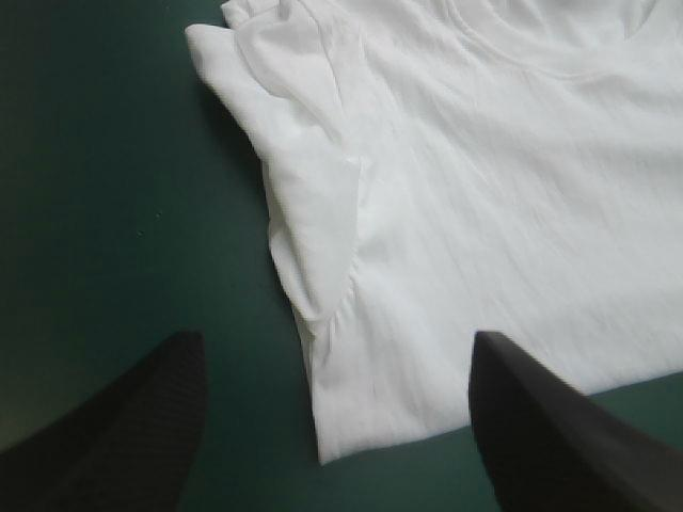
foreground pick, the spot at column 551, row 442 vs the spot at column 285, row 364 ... the spot at column 551, row 442
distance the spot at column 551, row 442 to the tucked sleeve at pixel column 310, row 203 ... 21.9 cm
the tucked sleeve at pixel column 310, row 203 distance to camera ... 29.0 cm
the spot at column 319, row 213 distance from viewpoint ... 29.4 cm
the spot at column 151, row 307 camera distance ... 27.6 cm
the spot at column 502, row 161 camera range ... 32.7 cm
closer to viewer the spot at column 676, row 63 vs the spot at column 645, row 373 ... the spot at column 645, row 373
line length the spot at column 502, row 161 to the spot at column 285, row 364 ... 17.8 cm
